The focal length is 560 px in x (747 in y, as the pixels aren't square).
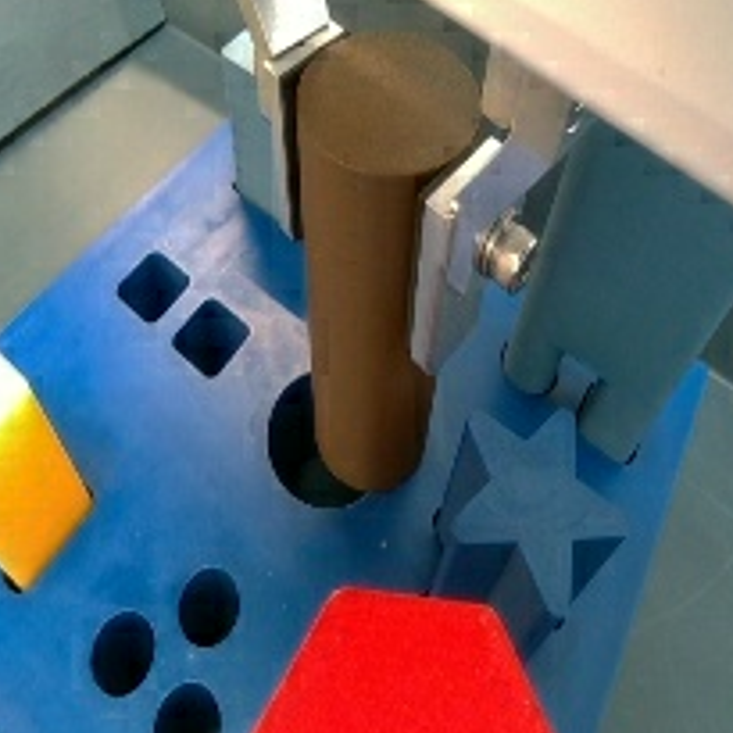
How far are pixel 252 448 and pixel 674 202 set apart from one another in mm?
139

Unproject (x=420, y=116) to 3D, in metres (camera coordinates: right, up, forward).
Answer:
(0.011, 0.039, 0.117)

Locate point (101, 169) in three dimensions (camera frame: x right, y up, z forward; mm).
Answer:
(-159, 88, 328)

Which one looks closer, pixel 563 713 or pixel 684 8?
pixel 684 8

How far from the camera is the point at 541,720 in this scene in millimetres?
68

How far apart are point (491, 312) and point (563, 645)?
10.0cm

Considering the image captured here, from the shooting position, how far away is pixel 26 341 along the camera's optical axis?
208 millimetres

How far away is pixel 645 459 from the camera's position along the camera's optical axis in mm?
205

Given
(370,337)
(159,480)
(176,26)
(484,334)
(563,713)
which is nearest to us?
(370,337)

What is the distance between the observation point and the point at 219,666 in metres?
0.162

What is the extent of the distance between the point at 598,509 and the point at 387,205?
7.7 cm

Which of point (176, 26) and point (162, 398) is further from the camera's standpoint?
point (176, 26)

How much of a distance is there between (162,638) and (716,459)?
250 millimetres

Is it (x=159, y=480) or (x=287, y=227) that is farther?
(x=159, y=480)

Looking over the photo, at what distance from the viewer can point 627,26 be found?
66 millimetres

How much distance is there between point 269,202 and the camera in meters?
0.241

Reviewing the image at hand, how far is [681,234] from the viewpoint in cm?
14.7

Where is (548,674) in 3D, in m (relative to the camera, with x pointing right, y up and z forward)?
(0.055, -0.070, 0.168)

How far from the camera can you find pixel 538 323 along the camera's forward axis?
192mm

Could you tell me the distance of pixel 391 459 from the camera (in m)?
0.169

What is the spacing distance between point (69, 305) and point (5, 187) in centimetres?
14.8

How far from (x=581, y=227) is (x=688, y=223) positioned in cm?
2.8

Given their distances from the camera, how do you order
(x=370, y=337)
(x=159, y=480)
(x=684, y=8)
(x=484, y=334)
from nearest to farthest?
(x=684, y=8) < (x=370, y=337) < (x=159, y=480) < (x=484, y=334)
